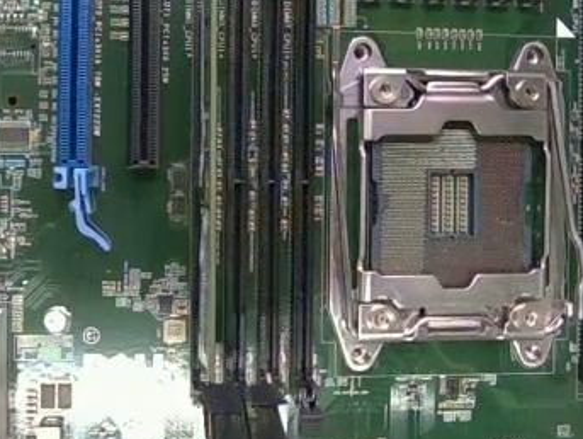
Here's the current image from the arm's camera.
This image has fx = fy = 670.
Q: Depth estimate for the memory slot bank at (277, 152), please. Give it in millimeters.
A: 207 millimeters
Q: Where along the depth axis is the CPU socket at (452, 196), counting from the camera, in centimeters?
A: 21.8 centimeters
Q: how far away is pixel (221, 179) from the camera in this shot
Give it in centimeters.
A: 20.5 centimeters
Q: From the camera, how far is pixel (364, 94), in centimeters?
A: 20.8 centimeters
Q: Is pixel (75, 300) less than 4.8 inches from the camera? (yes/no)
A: no
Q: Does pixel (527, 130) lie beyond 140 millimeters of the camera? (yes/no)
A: yes
